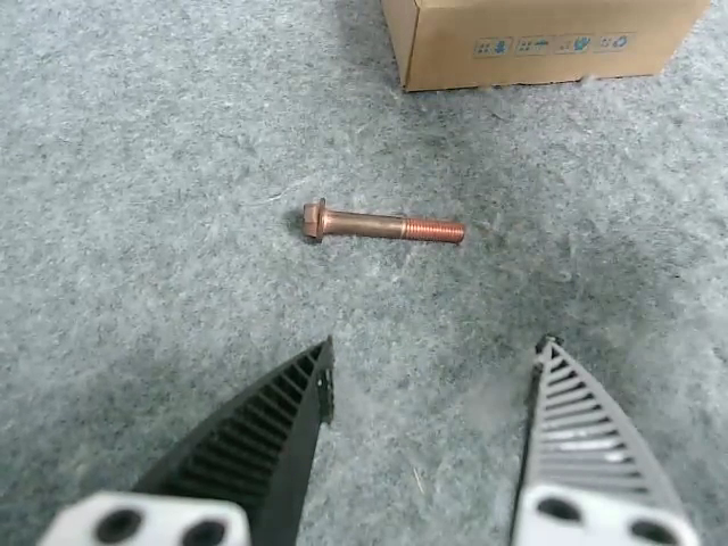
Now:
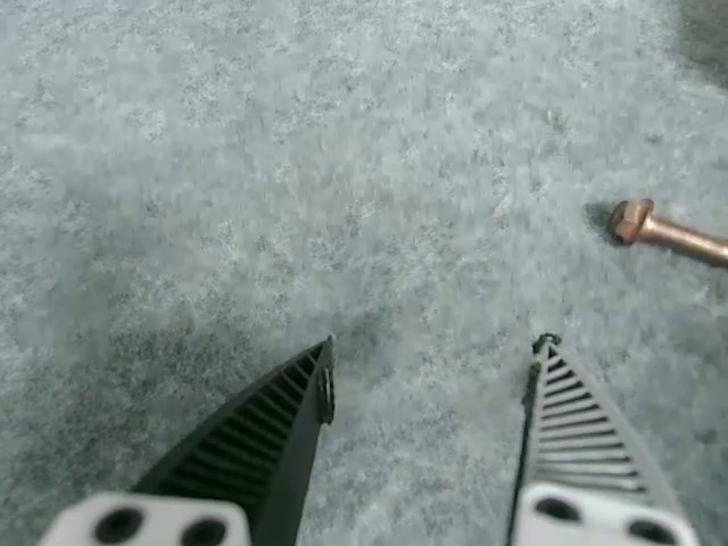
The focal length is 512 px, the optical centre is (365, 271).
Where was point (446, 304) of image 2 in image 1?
[173, 340]
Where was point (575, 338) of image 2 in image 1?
[290, 334]
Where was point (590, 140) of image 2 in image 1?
[279, 155]
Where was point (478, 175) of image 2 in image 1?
[185, 212]
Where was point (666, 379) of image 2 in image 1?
[366, 345]
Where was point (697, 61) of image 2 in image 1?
[358, 63]
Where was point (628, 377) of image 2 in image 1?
[337, 353]
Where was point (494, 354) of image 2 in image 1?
[223, 372]
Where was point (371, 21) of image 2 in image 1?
[56, 82]
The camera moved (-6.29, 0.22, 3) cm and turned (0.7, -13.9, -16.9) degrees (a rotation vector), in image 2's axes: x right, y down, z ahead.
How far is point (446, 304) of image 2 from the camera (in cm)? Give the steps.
In image 1: (173, 340)
Lens distortion: small
Corrected for the turn = (173, 340) rotated by (-0.7, 13.9, 16.9) degrees = (292, 304)
Parallax in x = 292 - 446 = -154 px
Pixels from centre = 292 - 365 = -73 px
Depth = (focal length * move right - pixels from centre * move ahead) / parallax = (512 * (-6.29) - (-73) * 3) / (-154) = (-3220.48 - (-219)) / (-154) = -3001.48 / (-154) = 19.5 cm
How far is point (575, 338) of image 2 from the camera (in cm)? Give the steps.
In image 1: (290, 334)
Lens distortion: small
Corrected for the turn = (290, 334) rotated by (-0.7, 13.9, 16.9) degrees = (397, 333)
Parallax in x = 397 - 575 = -178 px
Pixels from centre = 397 - 365 = 32 px
Depth = (focal length * move right - pixels from centre * move ahead) / parallax = (512 * (-6.29) - 32 * 3) / (-178) = (-3220.48 - 96) / (-178) = -3316.48 / (-178) = 18.6 cm
